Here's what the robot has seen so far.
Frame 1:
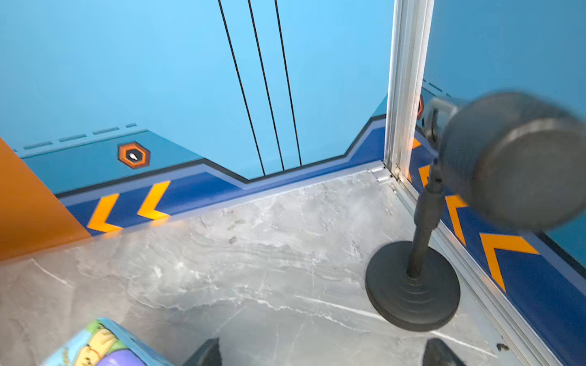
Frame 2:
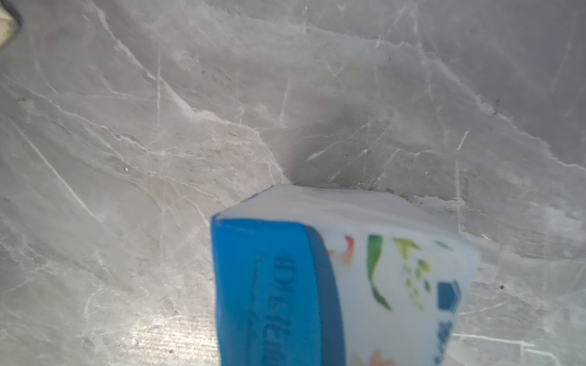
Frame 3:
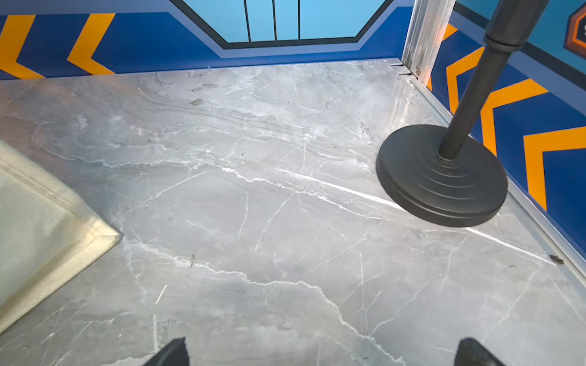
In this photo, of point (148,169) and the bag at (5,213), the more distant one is point (148,169).
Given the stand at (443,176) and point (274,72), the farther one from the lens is point (274,72).
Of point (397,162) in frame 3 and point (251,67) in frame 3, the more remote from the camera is point (251,67) in frame 3.
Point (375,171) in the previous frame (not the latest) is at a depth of 15 centimeters.
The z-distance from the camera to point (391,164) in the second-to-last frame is 15 centimeters.
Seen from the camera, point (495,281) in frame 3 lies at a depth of 17 centimeters.
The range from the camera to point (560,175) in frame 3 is 25 centimeters.
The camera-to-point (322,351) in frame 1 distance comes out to 29 centimeters.
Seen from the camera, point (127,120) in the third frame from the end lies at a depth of 43 centimeters.
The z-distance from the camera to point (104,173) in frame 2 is 17 centimeters.
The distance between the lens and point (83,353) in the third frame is 16 centimeters.
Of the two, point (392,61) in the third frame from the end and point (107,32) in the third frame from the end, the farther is point (392,61) in the third frame from the end.
